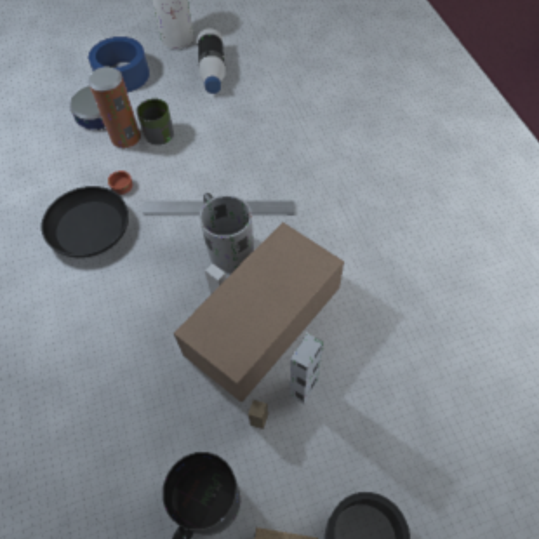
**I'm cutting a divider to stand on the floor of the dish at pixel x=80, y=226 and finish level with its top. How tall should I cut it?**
2 cm

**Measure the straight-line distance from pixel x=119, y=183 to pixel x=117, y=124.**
10 cm

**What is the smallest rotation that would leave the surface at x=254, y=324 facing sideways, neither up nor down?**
90 deg

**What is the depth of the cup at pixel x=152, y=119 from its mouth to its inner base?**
5 cm

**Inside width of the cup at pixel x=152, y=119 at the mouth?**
5 cm

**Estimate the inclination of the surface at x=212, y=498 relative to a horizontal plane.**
0 deg

